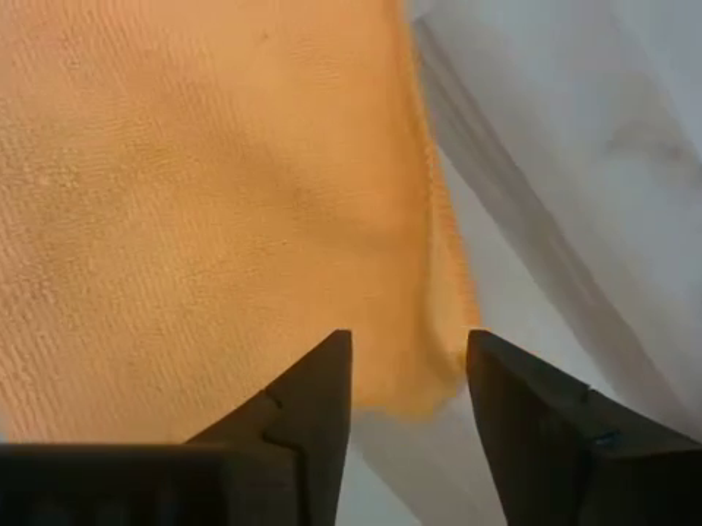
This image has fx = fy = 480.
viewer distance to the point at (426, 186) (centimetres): 16.2
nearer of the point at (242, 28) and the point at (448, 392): point at (242, 28)
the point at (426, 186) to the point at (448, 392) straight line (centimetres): 7.4
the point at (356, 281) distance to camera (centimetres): 15.9
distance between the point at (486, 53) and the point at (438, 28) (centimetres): 1.9
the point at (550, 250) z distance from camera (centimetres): 17.6
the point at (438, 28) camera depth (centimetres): 16.1
